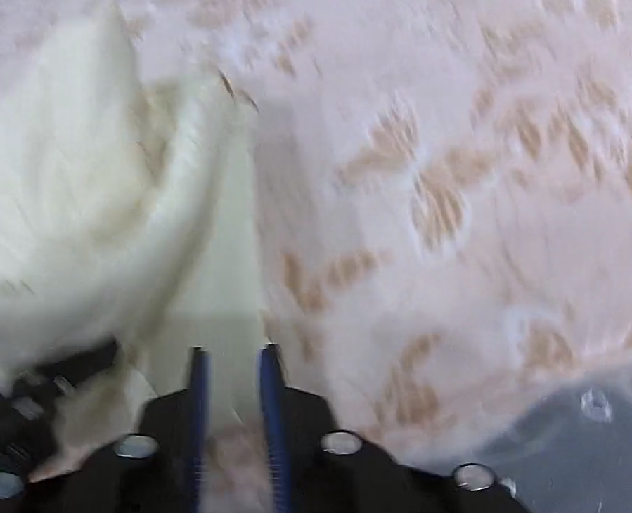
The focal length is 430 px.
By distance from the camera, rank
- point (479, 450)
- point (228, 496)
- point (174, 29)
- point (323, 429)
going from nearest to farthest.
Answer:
point (323, 429) → point (479, 450) → point (228, 496) → point (174, 29)

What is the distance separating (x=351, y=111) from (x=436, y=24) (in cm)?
13.3

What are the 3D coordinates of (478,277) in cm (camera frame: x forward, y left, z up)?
(24.1, -9.5, -1.2)

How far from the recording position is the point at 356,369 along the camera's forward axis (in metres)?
0.239

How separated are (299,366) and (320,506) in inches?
7.03

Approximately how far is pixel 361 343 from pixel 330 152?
0.459 feet

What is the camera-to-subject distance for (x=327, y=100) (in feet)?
1.089

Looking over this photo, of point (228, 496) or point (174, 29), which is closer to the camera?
point (228, 496)

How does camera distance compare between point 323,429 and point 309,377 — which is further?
point 309,377

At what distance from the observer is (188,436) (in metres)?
0.083

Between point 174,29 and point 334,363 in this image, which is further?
point 174,29

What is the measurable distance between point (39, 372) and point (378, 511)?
13.2 centimetres

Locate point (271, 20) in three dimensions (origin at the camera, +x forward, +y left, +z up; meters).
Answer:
(0.407, 0.037, 0.246)

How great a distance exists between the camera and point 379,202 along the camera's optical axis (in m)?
0.279

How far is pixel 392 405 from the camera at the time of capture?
22.9 cm

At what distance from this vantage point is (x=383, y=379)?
0.770ft

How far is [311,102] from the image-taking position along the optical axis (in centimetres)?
33.7

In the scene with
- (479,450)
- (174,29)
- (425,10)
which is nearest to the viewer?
(479,450)

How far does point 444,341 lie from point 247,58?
1.018 feet

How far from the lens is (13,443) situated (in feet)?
0.295

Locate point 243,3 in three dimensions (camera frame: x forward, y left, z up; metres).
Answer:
(0.439, 0.071, 0.292)

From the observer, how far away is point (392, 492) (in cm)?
6.9

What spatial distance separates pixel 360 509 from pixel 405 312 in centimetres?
18.6
